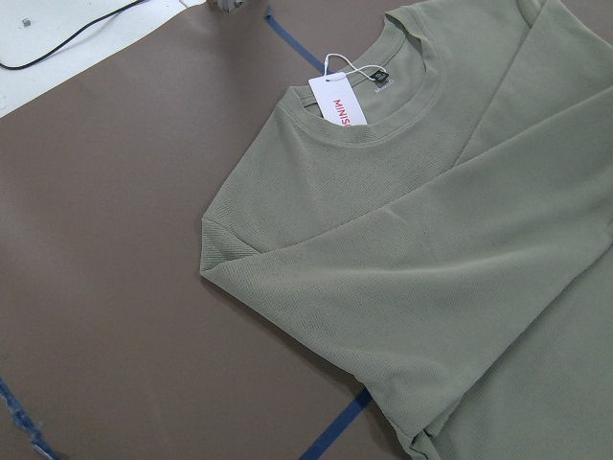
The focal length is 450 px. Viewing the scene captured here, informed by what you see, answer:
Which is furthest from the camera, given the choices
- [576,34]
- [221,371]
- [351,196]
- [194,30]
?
[576,34]

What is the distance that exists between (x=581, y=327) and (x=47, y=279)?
1.467 feet

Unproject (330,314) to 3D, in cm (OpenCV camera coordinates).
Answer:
(1.9, 6.7, 36.3)

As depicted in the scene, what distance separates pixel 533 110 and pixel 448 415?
329 mm

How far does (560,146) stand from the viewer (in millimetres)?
456

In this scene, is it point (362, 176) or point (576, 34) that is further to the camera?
point (576, 34)

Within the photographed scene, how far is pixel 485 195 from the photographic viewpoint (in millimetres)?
423

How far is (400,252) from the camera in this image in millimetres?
392

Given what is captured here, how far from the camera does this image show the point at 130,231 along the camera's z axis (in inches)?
14.87

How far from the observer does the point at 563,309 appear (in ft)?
1.27

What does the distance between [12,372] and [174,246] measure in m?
0.15

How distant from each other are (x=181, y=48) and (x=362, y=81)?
19.1cm

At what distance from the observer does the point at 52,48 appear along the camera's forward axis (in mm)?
575

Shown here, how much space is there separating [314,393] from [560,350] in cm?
21.1

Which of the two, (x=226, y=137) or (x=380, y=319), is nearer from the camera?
(x=380, y=319)

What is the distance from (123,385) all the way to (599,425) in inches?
14.60

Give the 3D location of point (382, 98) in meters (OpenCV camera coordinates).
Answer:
(0.079, -0.139, 0.463)

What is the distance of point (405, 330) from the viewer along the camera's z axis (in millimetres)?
363

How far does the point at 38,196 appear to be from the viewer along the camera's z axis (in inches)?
15.02

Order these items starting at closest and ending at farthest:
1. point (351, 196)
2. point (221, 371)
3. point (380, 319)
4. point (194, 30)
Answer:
point (221, 371) < point (380, 319) < point (351, 196) < point (194, 30)

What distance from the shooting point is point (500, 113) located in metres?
0.47

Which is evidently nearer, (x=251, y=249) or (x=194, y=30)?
(x=251, y=249)

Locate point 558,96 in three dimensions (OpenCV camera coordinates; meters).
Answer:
(0.275, -0.149, 0.485)
